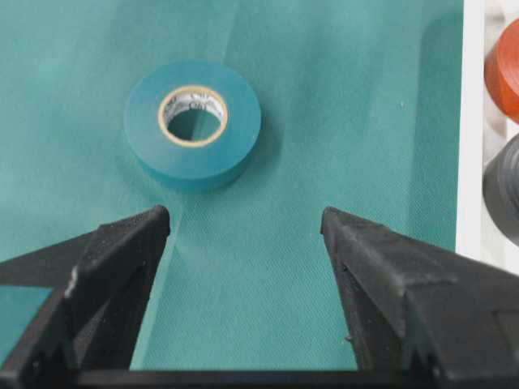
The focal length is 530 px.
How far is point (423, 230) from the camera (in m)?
0.28
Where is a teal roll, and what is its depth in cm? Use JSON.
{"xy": [234, 121], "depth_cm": 27.9}
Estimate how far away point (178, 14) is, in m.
0.33
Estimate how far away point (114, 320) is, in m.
0.12
